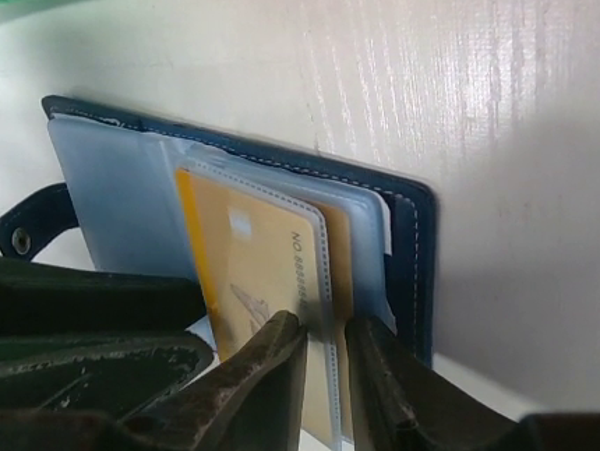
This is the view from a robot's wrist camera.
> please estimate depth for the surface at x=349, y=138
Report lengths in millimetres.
127
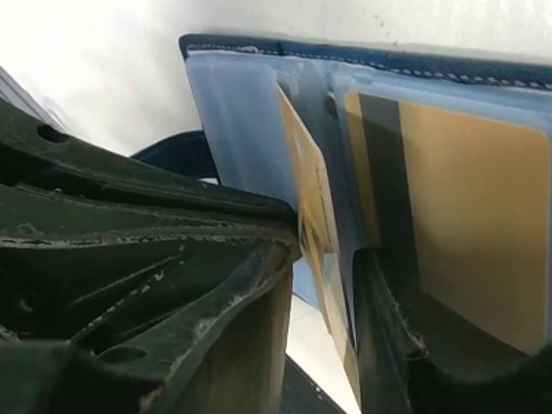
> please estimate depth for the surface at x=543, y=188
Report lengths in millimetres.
96
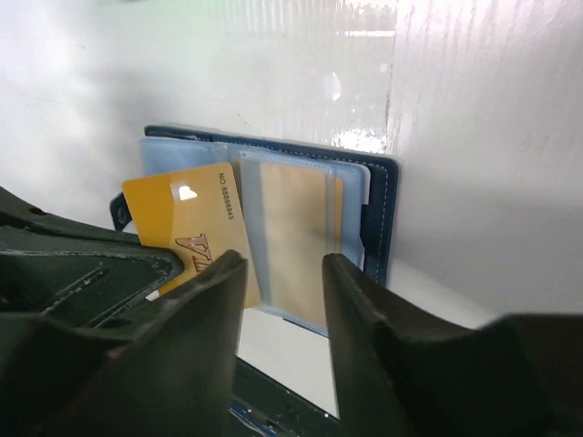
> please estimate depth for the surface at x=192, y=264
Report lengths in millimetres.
191
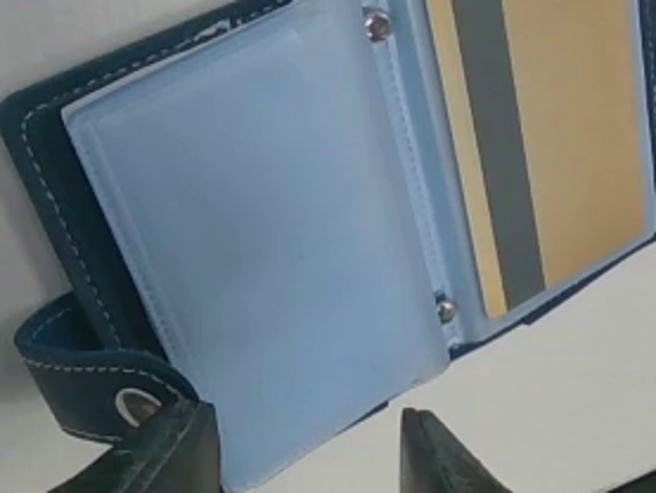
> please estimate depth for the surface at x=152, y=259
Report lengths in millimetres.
177
